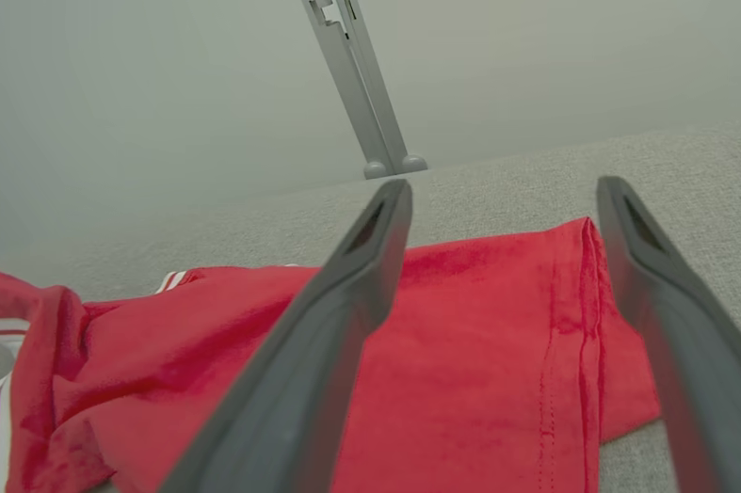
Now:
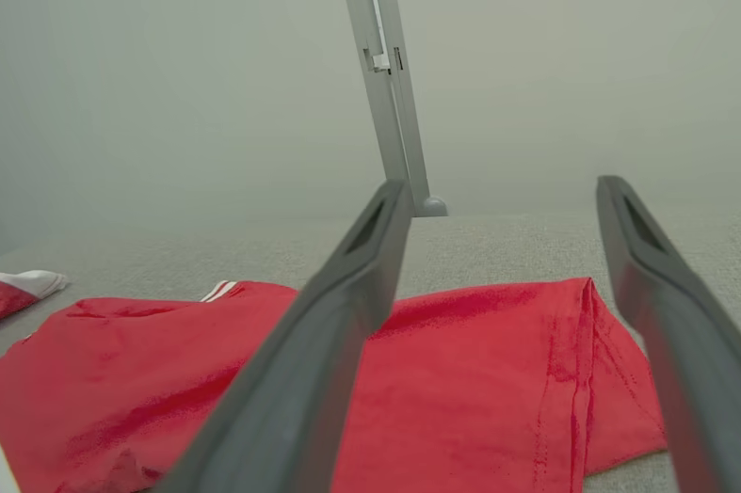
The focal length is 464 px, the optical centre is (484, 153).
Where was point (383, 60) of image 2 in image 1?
[333, 12]
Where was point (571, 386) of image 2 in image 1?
[578, 337]
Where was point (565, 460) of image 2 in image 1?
[575, 429]
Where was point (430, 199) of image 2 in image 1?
[409, 157]
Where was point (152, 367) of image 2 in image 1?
[94, 379]
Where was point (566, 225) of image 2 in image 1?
[551, 163]
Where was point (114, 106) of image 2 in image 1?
[52, 99]
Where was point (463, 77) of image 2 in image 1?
[425, 19]
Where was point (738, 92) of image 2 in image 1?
[721, 1]
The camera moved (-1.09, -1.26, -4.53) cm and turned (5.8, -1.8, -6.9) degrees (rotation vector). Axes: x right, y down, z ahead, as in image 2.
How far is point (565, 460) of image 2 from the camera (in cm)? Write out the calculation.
Match in image 1: (575, 429)
Lens distortion: small
Without the rotation = (575, 429) rotated by (-5.8, 1.8, 6.9) degrees = (558, 510)
Parallax in y = 510 - 460 = 50 px
Pixels from centre = 510 - 153 = 357 px
Depth = (focal length · move down - pixels from centre · move ahead) / parallax = (464 · (-1.26) - 357 · (-4.53)) / 50 = (-584.64 - (-1617.21)) / 50 = 1032.57 / 50 = 20.7 cm
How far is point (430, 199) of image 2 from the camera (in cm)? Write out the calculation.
Match in image 1: (409, 157)
Lens distortion: small
Without the rotation = (409, 157) rotated by (-5.8, 1.8, 6.9) degrees = (421, 196)
Parallax in x = 421 - 430 = -9 px, too small to triangulate
Estimated depth ≈ 80.4 cm
